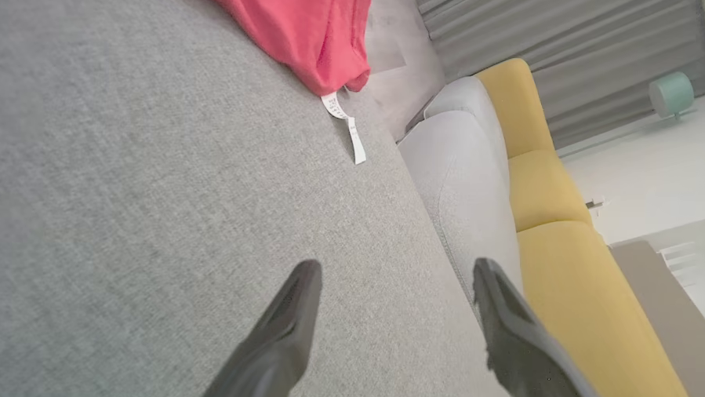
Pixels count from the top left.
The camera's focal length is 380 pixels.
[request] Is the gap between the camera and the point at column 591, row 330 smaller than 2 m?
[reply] Yep.
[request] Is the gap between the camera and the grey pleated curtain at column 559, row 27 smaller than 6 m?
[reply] Yep.
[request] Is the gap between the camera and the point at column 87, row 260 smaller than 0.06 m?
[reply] Nope.
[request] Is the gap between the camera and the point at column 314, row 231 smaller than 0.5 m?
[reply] Yep.
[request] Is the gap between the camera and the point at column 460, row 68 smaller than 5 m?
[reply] Yep.
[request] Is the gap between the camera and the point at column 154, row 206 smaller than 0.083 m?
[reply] Nope.
